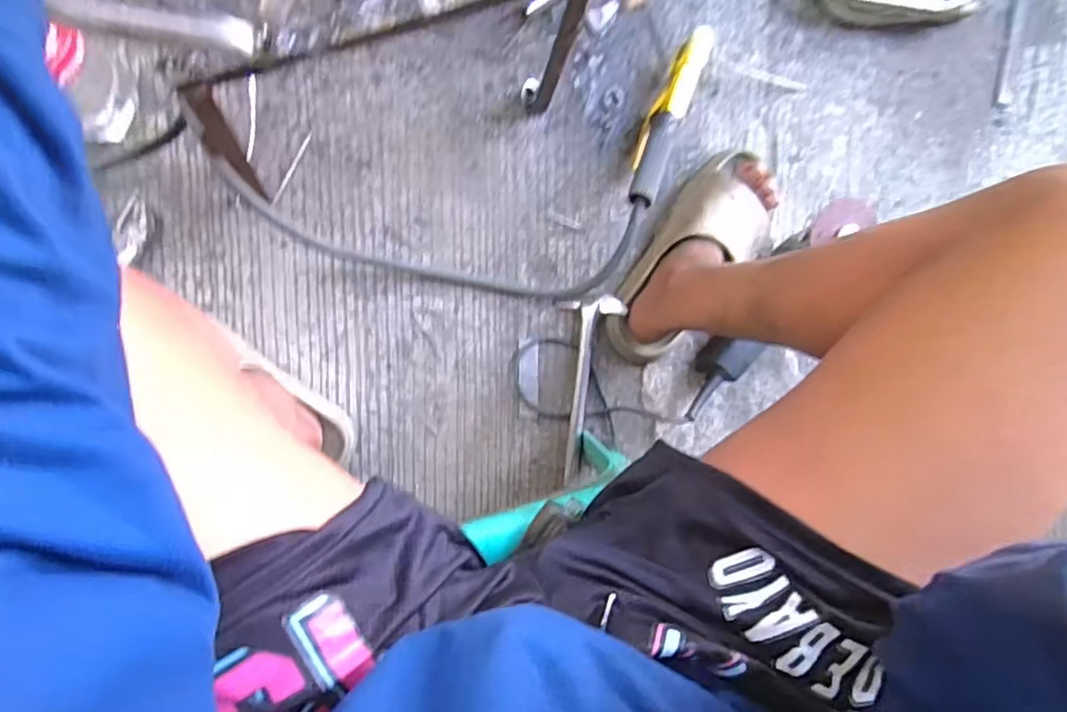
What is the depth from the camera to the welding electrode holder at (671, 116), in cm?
77.3
